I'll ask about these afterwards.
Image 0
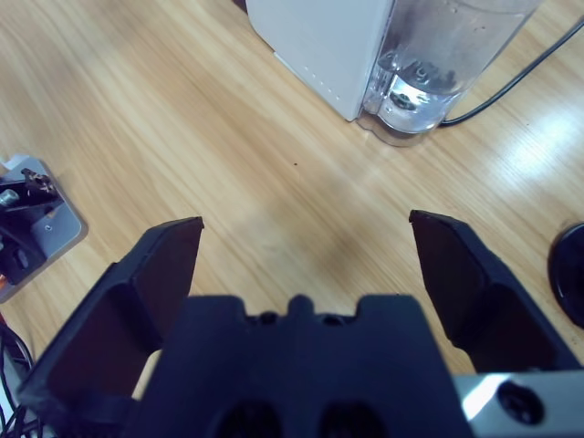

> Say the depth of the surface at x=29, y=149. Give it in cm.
28.2 cm
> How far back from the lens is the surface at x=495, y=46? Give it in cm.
17.1 cm
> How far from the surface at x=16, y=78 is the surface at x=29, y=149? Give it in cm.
11.0 cm
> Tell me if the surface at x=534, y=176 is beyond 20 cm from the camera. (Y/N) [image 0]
Y
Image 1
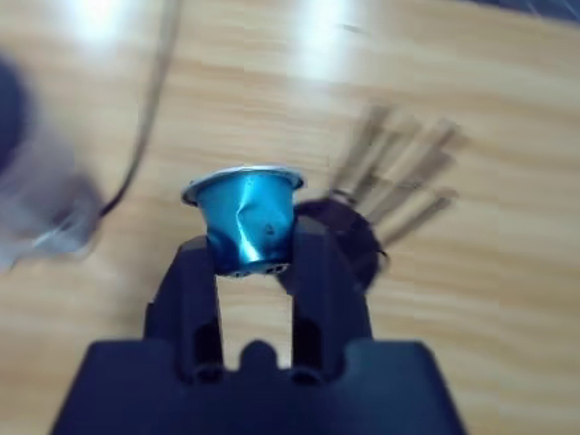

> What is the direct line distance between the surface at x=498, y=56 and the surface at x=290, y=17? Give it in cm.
26.1 cm
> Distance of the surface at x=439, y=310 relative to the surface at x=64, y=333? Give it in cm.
35.4 cm
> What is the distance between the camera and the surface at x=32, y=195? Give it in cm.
23.5 cm
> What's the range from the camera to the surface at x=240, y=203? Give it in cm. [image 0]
26.8 cm
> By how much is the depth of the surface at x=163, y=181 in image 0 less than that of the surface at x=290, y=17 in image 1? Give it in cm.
21.6 cm
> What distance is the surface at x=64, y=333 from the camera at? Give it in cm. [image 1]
32.4 cm
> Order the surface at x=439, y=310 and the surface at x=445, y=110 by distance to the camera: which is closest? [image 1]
the surface at x=439, y=310
